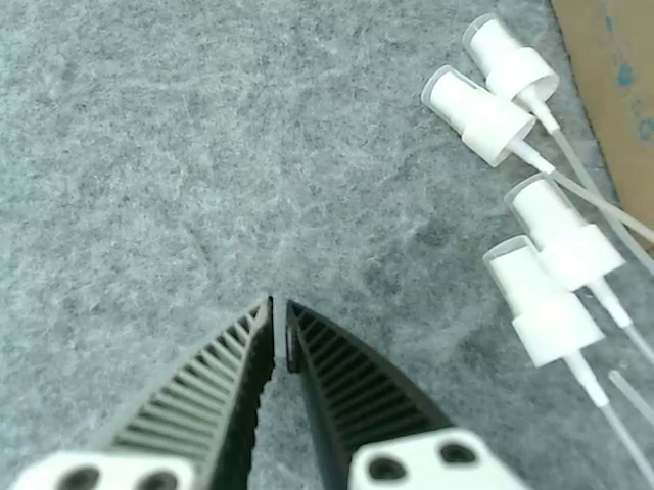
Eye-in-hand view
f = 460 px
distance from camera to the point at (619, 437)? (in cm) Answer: Approximately 14.9 cm.
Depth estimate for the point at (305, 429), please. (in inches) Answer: Approximately 6.0 in.
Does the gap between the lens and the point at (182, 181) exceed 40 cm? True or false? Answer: False.
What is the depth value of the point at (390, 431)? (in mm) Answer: Approximately 85 mm.
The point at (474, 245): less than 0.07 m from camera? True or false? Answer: False.
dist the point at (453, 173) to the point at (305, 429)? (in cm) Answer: Approximately 11.3 cm.
